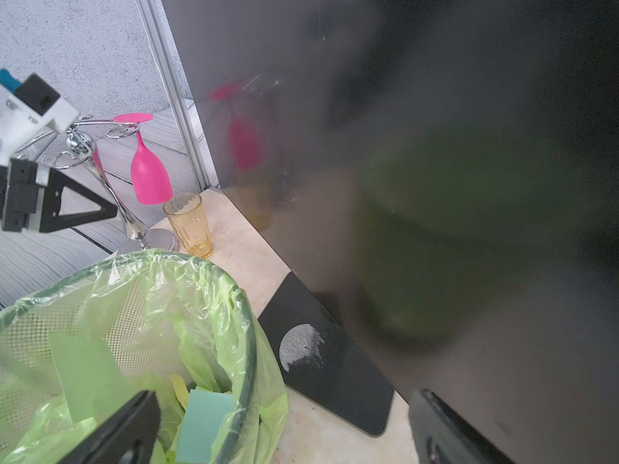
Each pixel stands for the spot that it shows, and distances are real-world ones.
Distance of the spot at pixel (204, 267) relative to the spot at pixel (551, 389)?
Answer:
around 233mm
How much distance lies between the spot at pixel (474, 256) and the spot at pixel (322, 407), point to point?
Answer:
around 346mm
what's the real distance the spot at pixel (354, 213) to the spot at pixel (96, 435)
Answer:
around 163mm
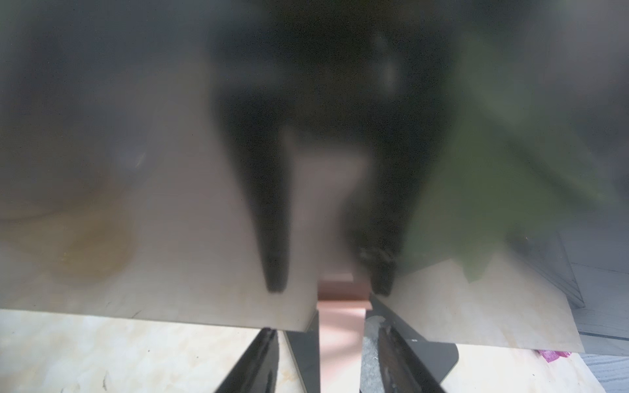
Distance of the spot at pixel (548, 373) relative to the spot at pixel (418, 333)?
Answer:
around 557mm
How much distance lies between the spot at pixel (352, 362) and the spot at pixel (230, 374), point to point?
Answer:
around 54mm
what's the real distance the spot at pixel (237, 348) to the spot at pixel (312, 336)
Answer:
around 86mm
